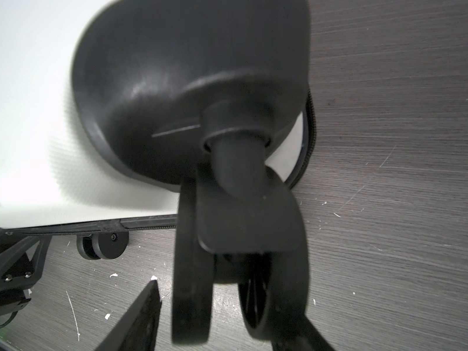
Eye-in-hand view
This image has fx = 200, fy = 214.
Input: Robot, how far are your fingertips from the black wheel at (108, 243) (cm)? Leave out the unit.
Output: 25
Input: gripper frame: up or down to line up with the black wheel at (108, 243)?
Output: down
